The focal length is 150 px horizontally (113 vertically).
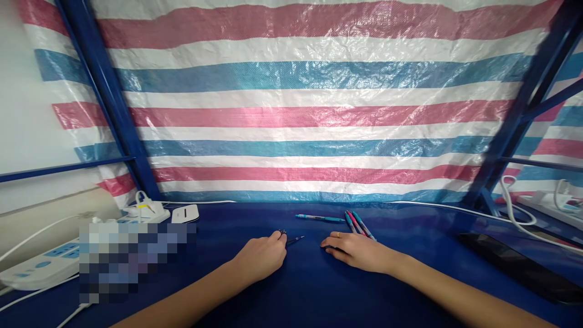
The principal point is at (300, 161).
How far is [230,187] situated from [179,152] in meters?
0.24

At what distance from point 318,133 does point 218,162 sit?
39.4 cm

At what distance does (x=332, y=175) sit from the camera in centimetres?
55.0

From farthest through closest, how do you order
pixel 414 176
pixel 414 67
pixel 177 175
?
pixel 177 175, pixel 414 176, pixel 414 67

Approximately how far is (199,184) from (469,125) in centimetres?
98.0

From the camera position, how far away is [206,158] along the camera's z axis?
537mm

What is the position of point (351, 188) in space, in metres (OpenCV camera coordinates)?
(0.189, 0.130, 0.536)

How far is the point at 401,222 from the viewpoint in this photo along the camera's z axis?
0.58 m

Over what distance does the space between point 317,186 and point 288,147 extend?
0.24 m

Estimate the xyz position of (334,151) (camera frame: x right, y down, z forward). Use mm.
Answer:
(120, -51, 505)

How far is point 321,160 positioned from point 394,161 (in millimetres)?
243

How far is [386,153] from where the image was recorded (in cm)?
49.6

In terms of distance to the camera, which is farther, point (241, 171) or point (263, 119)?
point (241, 171)

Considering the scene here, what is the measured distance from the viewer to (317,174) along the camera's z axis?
1.805 feet

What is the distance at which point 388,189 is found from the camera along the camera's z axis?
1.753ft

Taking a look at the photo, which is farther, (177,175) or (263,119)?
(177,175)

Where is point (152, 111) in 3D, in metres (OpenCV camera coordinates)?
(-0.471, -0.218, 0.467)

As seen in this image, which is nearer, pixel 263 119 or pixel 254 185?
pixel 263 119

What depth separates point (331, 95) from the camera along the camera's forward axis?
410 millimetres

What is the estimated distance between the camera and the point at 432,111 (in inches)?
17.23

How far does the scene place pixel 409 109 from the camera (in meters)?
0.45

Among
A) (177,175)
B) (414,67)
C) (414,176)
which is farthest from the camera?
(177,175)

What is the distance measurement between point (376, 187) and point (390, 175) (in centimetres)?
7.2
